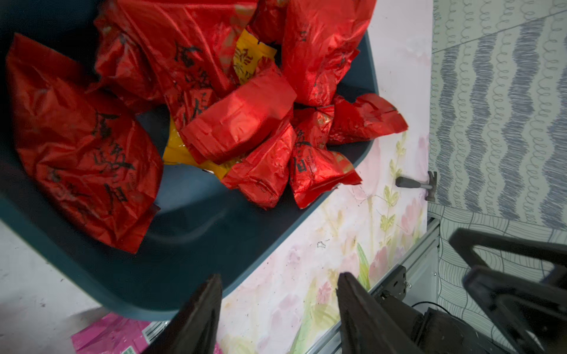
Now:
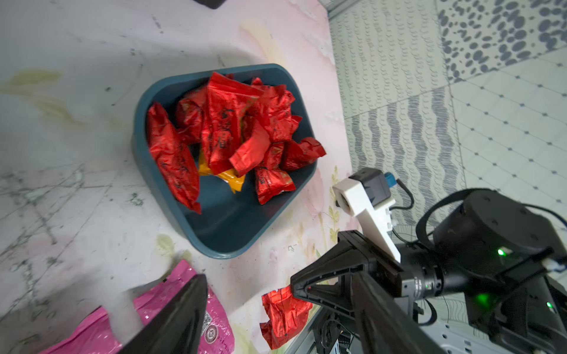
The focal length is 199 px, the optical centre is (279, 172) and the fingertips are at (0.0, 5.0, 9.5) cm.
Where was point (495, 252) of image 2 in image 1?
out of view
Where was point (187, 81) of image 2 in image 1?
out of view
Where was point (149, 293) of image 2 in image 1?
[97, 326]
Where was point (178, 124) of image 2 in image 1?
[95, 73]
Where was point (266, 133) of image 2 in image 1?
[285, 88]
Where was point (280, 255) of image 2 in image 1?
[304, 255]
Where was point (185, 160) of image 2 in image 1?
[124, 149]
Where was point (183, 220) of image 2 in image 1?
[84, 277]
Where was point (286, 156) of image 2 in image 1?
[333, 126]
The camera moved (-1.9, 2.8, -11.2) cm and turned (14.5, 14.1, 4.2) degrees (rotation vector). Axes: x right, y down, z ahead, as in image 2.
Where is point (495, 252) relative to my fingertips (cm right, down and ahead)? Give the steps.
Same point in image 1: out of view, so can't triangulate
Depth: about 17.2 cm
Right of the camera: about 18.8 cm
Down from the camera: about 6.6 cm
From the fingertips = (right, down, depth) - fingertips = (18.8, 6.6, 17.2) - (0.0, 5.0, 9.5) = (18.8, 1.6, 7.7) cm
Between the fingers? no
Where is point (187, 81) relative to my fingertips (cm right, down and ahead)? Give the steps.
Same point in image 1: out of view, so can't triangulate
Depth: about 17.7 cm
Right of the camera: about -8.2 cm
Down from the camera: about -7.6 cm
From the fingertips = (right, down, depth) - fingertips = (-8.2, -7.6, 17.7) - (0.0, 5.0, 9.5) = (-8.2, -12.6, 8.2) cm
Between the fingers? no
